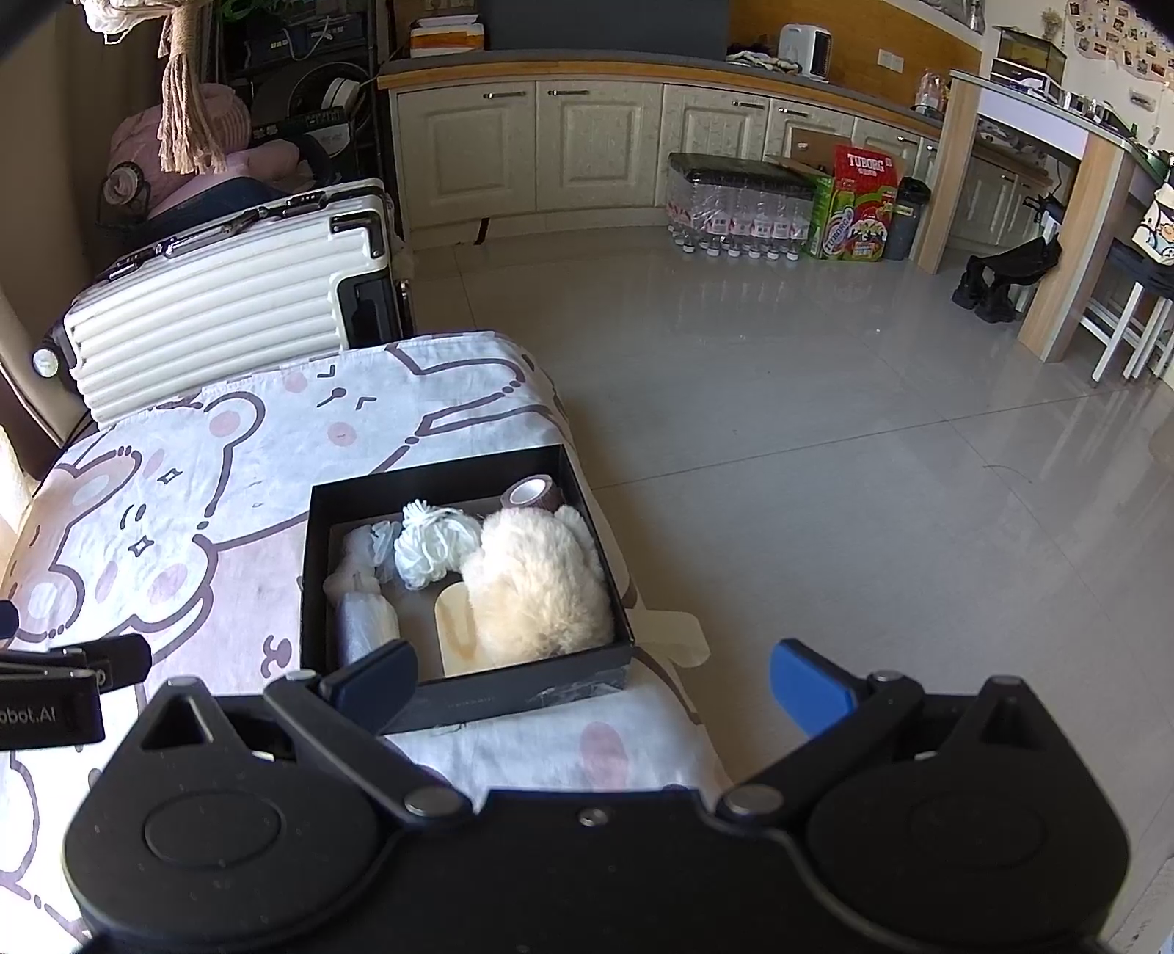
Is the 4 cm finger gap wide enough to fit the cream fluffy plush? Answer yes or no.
no
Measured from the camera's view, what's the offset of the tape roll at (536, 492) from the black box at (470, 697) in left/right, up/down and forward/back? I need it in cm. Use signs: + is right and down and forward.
[2.7, -12.3, 11.3]
